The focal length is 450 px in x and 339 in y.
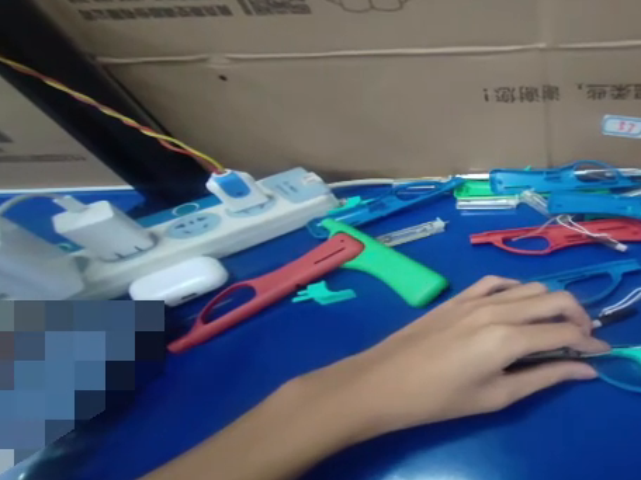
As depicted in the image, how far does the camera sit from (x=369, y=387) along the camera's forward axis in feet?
0.787

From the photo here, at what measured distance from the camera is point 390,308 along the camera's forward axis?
35.1 centimetres

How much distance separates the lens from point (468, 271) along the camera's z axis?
1.154ft

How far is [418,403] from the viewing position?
0.757ft

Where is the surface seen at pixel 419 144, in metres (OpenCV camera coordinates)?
(0.084, -0.122, 0.443)

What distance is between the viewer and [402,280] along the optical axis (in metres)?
0.363

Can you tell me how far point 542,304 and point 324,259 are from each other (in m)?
0.200

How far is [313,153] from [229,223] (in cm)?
11.2

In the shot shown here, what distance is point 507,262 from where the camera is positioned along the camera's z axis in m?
0.346

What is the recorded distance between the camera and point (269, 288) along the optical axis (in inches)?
15.86

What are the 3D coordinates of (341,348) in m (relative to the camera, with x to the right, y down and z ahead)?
(0.014, 0.100, 0.351)

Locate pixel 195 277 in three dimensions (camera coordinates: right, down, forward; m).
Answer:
(-0.086, 0.038, 0.445)

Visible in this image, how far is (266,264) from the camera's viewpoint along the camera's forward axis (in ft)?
1.501

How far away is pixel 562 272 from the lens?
1.022 feet
